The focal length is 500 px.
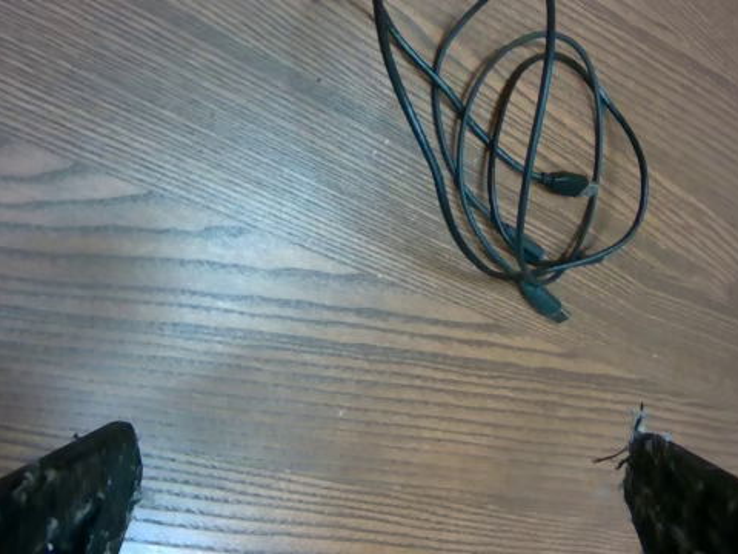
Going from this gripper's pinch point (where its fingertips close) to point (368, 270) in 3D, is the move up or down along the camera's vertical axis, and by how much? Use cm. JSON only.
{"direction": "up", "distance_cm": 3.8}

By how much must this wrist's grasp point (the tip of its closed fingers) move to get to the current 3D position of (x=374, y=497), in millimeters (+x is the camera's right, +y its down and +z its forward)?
(0, 99, 205)

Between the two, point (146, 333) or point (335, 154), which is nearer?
point (146, 333)

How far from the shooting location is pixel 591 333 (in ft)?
1.21

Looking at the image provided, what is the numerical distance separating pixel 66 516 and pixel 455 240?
0.27m

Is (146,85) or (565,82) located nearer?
(146,85)

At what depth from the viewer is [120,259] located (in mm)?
245

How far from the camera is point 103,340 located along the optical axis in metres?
0.24

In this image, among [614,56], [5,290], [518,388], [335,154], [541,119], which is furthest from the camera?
[614,56]

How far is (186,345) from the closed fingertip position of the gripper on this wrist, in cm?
18.9

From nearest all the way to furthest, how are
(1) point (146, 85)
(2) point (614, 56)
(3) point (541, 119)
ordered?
(1) point (146, 85)
(3) point (541, 119)
(2) point (614, 56)

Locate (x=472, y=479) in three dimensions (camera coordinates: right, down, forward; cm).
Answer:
(6.9, 13.5, 32.9)

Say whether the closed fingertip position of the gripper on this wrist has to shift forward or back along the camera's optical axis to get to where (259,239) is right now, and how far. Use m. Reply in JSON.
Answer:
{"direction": "forward", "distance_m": 0.176}

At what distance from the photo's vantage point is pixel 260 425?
273mm

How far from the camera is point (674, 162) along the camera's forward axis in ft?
1.33

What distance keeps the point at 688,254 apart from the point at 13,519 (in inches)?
18.70

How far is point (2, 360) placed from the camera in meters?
0.23

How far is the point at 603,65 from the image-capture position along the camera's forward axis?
0.37 meters

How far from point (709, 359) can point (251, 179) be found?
1.371 ft

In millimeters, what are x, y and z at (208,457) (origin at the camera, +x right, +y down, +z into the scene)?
(-83, 94, 263)

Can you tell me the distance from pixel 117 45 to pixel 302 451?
22.9 centimetres

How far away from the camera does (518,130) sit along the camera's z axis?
340 millimetres

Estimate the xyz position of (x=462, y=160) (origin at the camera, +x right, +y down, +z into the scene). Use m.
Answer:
(0.060, -0.074, 0.317)

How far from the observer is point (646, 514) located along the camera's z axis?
8.7cm

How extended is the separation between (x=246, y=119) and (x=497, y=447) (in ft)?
0.85

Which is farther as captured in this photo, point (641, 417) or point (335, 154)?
point (641, 417)

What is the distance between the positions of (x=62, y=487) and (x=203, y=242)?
0.642ft
